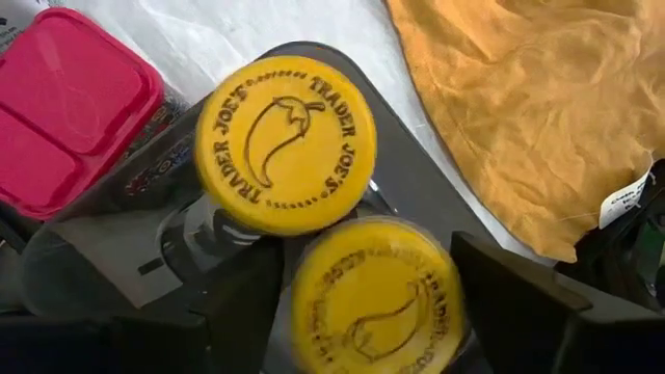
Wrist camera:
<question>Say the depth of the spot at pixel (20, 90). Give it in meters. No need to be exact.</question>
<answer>0.11 m</answer>
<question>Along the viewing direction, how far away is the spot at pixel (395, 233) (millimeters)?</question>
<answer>82 mm</answer>
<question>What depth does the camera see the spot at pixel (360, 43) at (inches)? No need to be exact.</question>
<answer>8 in</answer>
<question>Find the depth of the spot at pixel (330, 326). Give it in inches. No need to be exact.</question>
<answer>3 in</answer>
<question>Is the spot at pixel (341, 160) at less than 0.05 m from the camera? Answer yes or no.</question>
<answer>no</answer>
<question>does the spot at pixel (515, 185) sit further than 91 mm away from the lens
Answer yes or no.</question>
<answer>yes</answer>
